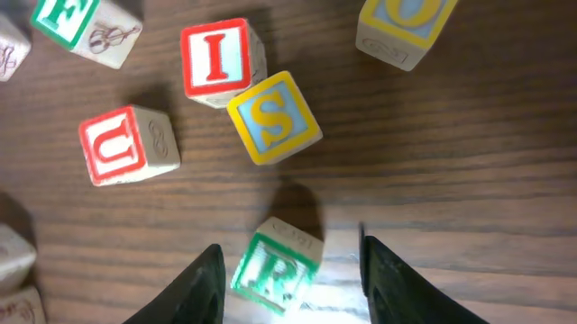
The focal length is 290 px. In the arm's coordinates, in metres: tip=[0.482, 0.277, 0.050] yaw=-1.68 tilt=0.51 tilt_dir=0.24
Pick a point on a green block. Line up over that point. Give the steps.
Green block: at (277, 269)
Where the gripper would land: (297, 247)
Gap right in the image: about -0.008 m
Gap up in the image: about -0.009 m
Image right, in the arm's axes = (cos(yaw), sin(yaw)) = (cos(-1.68), sin(-1.68)) = (-0.109, -0.994)
Image up, in the arm's axes = (-sin(yaw), cos(yaw)) = (0.994, -0.109)
Move = gap right * image right + gap up * image up = -0.008 * (-0.109, -0.994) + (-0.009) * (0.994, -0.109) = (-0.008, 0.009) m
Goal = tip + move = (0.482, 0.277) + (-0.008, 0.009) = (0.474, 0.286) m
Length of the move = sqrt((-0.008)^2 + 0.009^2) = 0.012 m
Already lined up (within 0.02 m)? 0.012 < 0.02, so yes
